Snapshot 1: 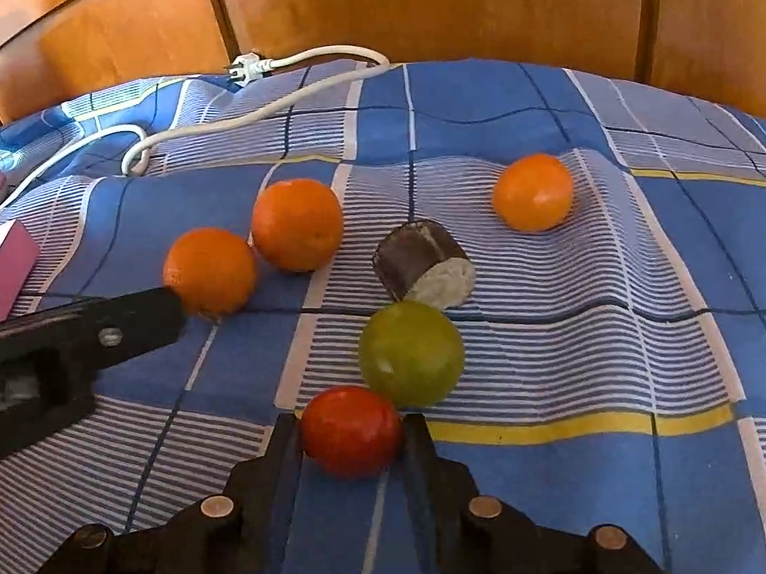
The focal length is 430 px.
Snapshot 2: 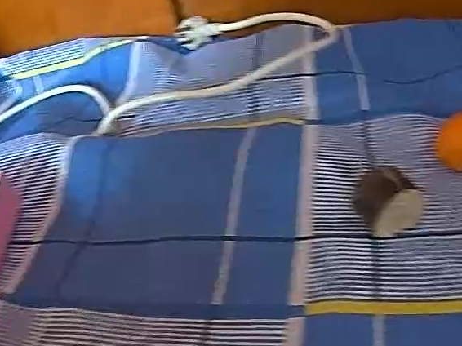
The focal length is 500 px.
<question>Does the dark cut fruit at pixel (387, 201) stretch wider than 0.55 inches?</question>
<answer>Yes</answer>
